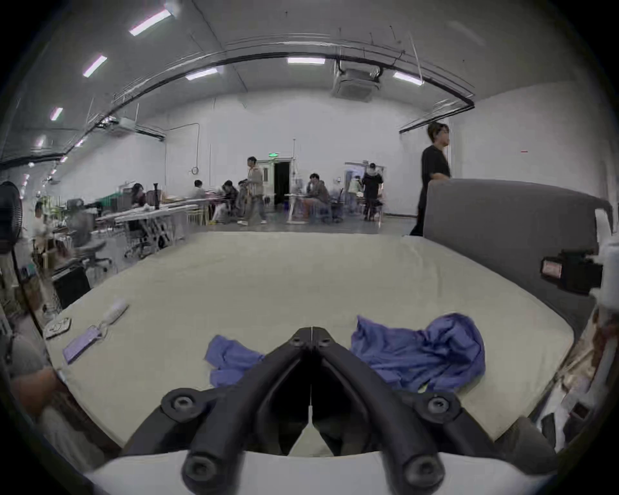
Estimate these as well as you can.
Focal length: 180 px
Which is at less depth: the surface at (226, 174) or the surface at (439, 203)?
Depth-wise, of the surface at (226, 174) and the surface at (439, 203), the nearer is the surface at (439, 203).
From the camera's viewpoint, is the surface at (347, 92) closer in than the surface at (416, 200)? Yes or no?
yes
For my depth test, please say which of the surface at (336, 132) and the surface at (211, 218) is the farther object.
Checking the surface at (336, 132) against the surface at (211, 218), the farther from the camera turns out to be the surface at (336, 132).
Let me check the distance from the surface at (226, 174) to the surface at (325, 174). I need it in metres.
The 3D distance between the surface at (226, 174) and the surface at (325, 174) comes to 3.91 m.
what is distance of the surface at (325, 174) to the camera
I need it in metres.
In this image, the depth of the surface at (325, 174) is roughly 6.71 m.
